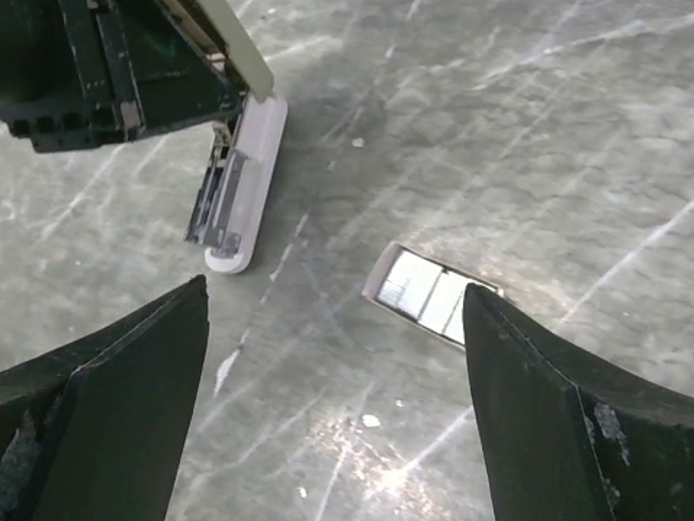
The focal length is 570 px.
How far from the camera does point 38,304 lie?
1.266 ft

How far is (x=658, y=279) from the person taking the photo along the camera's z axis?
8.81 inches

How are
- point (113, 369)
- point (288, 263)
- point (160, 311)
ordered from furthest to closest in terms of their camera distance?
point (288, 263)
point (160, 311)
point (113, 369)

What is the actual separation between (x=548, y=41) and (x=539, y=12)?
1.9 centimetres

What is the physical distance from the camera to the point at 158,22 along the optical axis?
245 mm

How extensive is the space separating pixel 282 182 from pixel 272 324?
0.263 ft

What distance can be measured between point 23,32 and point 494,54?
0.685ft

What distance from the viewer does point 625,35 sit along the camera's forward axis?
0.838 feet

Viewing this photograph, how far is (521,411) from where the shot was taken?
9.7 cm

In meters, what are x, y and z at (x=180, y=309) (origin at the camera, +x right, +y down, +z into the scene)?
(-0.037, 0.011, 0.127)

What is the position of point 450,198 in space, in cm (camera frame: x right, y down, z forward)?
(5.0, -3.0, 27.3)

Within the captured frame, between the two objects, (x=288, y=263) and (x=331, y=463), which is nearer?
(x=331, y=463)

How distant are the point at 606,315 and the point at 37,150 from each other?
0.247m

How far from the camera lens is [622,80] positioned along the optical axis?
25.0 cm

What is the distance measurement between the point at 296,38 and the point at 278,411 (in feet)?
0.723

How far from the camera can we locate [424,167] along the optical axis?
0.283 metres

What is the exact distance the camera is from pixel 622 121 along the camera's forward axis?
246 mm

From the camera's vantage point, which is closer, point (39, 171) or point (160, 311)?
point (160, 311)

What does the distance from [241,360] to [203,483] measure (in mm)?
63

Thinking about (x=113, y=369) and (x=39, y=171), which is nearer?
(x=113, y=369)

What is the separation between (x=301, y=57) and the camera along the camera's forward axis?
34.1 centimetres

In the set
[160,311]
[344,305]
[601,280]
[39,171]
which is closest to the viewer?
[160,311]

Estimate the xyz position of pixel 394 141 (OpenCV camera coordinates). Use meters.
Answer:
(0.025, -0.062, 0.295)
